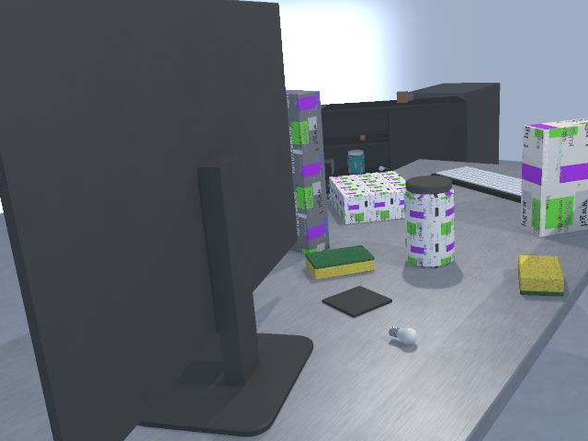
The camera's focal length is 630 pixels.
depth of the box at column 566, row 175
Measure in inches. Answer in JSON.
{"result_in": 46.8}
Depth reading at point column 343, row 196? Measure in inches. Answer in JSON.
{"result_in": 54.3}
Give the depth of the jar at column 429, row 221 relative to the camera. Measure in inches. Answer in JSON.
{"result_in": 42.3}
